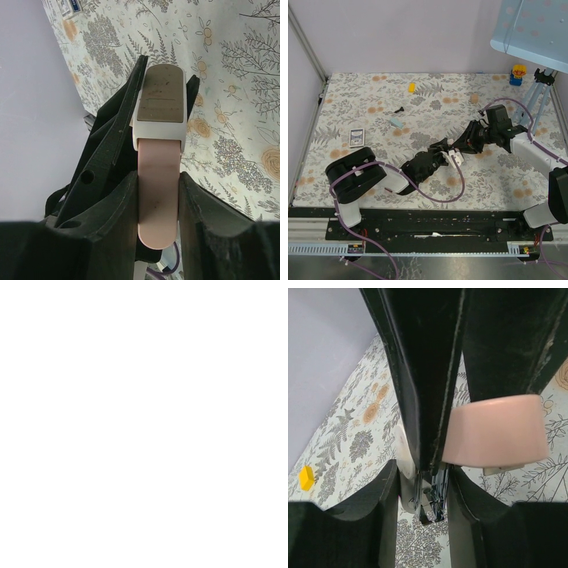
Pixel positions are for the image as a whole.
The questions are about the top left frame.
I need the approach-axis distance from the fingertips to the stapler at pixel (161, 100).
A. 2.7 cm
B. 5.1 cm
A
